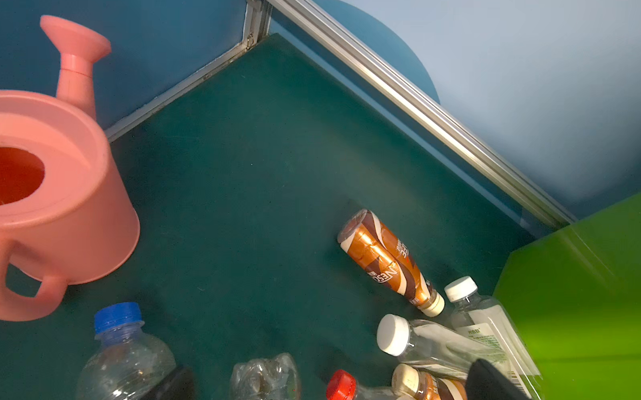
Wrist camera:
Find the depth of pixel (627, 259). 10.7 in
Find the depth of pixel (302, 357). 11.0 in
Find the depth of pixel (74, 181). 6.9 in
